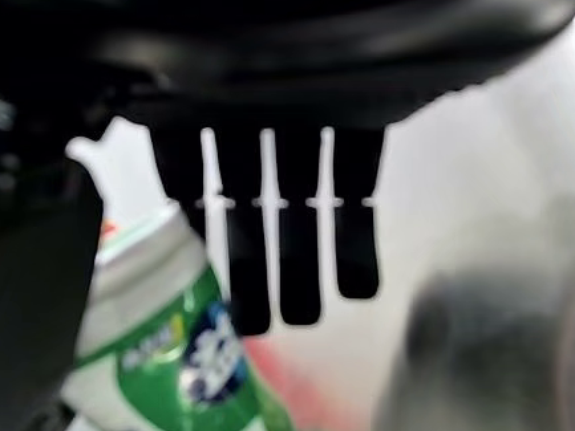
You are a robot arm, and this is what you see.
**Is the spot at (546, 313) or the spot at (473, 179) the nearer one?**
The spot at (546, 313).

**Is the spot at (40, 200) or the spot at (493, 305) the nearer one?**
The spot at (40, 200).

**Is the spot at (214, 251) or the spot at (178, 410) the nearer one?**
The spot at (178, 410).

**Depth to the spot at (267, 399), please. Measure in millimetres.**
101 millimetres.

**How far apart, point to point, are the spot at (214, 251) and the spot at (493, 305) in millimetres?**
83 millimetres.

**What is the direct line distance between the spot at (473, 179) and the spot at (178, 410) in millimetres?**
144 millimetres.

